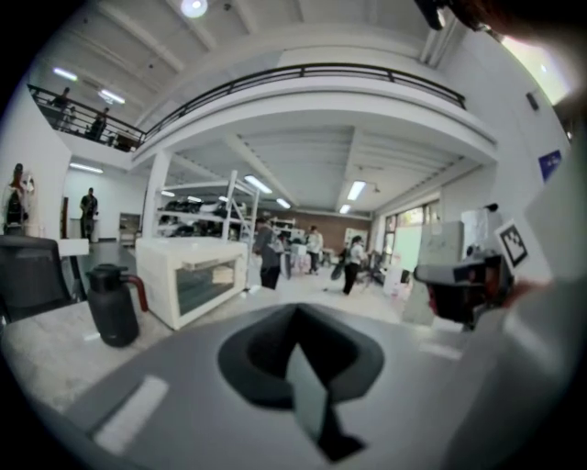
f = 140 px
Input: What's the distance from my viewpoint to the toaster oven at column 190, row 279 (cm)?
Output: The depth is 37.3 centimetres.
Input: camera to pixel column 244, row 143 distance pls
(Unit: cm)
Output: It's roughly 218.6 centimetres from the lens.
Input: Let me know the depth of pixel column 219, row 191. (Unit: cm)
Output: It's 182.4 centimetres away.
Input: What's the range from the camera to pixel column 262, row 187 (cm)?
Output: It's roughly 365.5 centimetres from the lens.
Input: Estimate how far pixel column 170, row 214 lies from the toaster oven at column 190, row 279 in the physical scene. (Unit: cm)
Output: The distance is about 216.0 centimetres.
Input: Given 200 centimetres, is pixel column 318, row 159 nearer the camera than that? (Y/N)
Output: N
